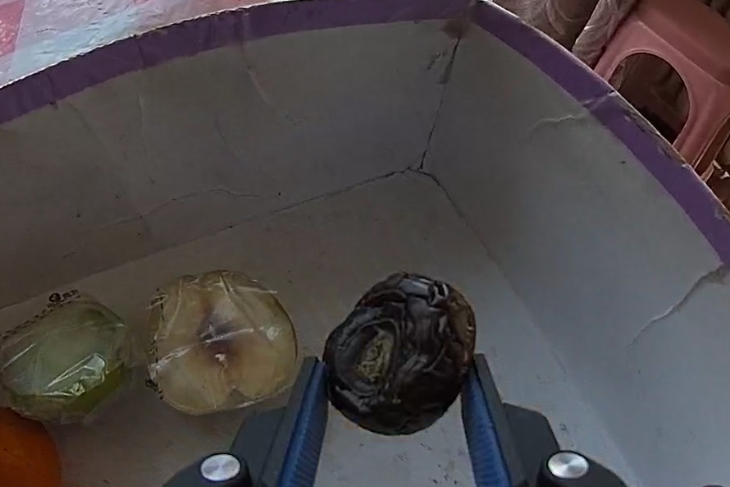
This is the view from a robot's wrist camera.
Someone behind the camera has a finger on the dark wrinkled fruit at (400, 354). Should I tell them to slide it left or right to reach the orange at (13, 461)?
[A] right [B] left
B
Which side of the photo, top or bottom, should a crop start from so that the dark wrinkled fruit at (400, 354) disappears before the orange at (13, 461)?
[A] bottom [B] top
B
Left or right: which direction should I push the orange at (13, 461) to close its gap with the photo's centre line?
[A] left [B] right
B
